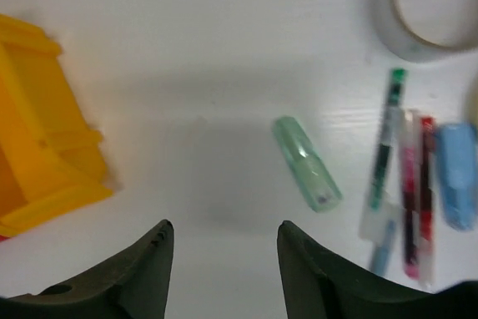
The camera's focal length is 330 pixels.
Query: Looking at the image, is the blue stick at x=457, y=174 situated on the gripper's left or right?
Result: Right
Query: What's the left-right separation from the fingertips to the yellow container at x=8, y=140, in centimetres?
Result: Left by 22.1 centimetres
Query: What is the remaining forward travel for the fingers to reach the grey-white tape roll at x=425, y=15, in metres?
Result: ~0.166 metres
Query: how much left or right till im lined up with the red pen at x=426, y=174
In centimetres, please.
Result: Right by 15.9 centimetres
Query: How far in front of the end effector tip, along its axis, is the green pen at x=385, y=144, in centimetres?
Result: ~10.9 centimetres
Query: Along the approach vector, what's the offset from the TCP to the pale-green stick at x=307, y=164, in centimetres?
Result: ~10.3 centimetres
